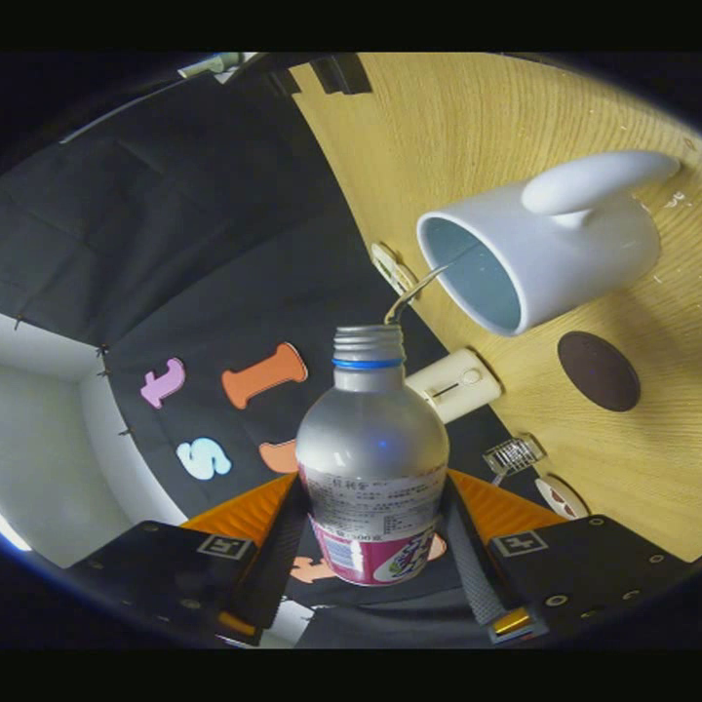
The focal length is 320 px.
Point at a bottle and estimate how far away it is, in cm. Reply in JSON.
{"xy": [374, 442], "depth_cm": 10.3}
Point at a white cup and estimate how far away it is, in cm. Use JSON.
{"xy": [556, 230], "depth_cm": 8.3}
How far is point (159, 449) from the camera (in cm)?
86.7
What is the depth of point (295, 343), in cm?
80.4
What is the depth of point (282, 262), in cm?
79.1
